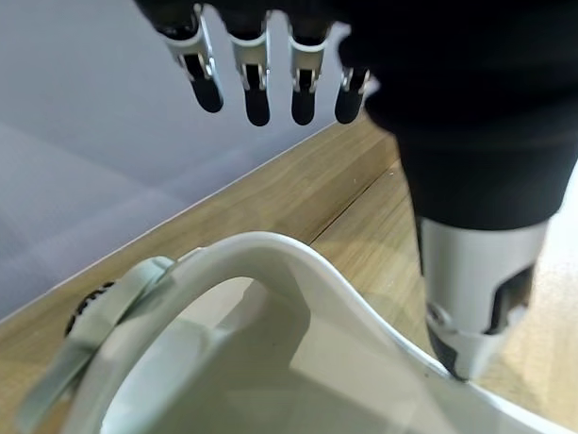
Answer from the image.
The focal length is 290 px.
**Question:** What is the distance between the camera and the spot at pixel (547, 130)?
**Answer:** Around 50 mm

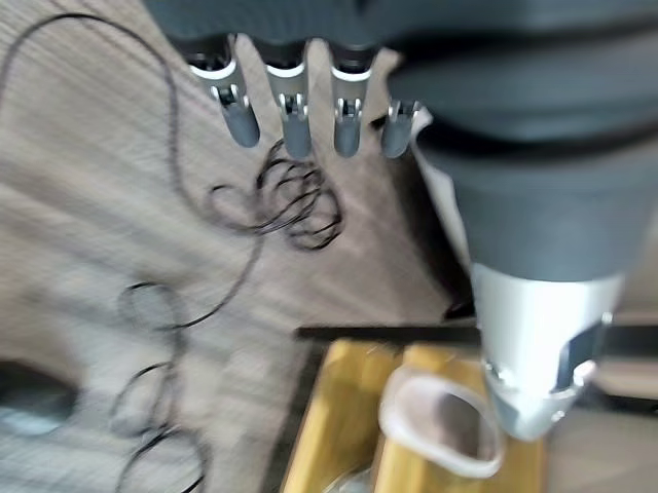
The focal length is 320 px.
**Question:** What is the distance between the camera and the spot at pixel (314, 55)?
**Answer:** Around 803 mm

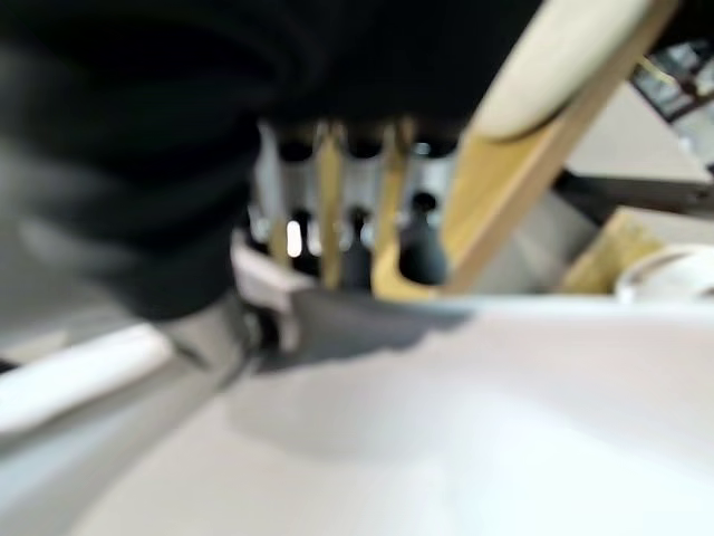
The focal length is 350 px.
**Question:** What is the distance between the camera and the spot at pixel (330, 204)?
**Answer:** Around 113 mm

